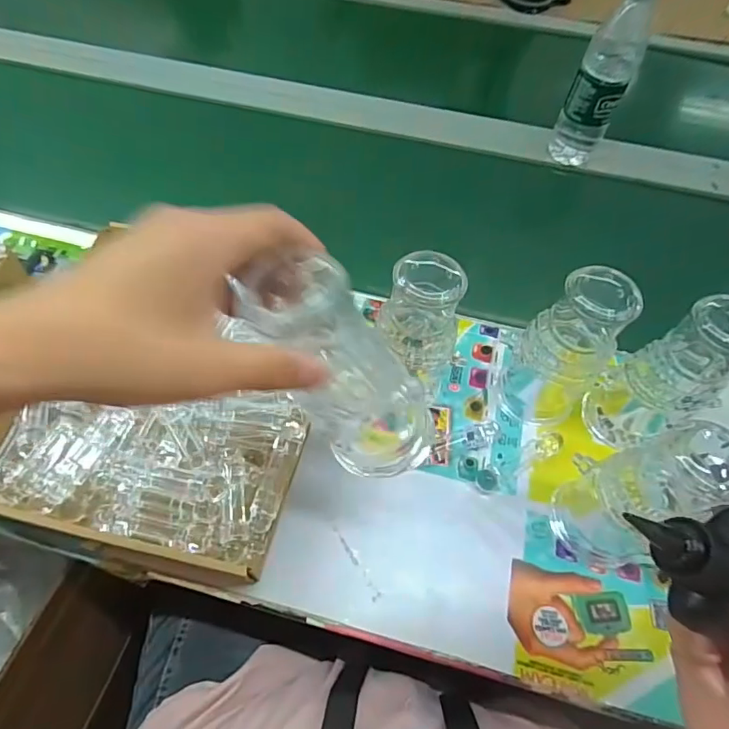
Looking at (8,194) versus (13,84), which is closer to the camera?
(13,84)

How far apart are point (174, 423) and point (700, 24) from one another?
1.306 m

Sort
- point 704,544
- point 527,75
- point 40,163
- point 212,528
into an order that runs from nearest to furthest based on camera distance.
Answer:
point 704,544 < point 212,528 < point 527,75 < point 40,163

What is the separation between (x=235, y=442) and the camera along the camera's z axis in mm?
461

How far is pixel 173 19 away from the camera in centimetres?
156.8

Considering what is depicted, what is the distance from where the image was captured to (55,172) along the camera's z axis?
1382 millimetres

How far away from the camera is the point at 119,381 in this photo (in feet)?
0.652

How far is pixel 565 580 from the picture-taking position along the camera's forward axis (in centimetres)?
44.5

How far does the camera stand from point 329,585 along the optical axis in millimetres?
430

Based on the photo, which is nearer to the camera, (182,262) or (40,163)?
(182,262)

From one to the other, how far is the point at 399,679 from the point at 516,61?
4.076 feet

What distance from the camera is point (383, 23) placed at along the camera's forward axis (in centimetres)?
149.1

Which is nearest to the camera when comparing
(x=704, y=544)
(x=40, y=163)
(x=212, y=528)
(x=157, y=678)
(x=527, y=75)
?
(x=704, y=544)

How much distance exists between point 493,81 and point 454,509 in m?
1.172

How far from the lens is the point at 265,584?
0.424 metres

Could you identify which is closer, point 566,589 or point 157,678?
point 566,589

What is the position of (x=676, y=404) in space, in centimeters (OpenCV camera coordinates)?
(25.3, 3.3, 41.7)

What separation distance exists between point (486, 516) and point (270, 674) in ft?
0.819

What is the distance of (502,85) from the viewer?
1234 mm

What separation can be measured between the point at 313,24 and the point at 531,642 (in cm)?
175.1

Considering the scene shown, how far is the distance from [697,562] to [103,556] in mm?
429

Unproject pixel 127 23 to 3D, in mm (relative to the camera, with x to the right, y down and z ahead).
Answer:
(-710, -1017, 1483)

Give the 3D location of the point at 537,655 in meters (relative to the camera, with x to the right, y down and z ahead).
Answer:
(0.138, 0.233, 0.411)
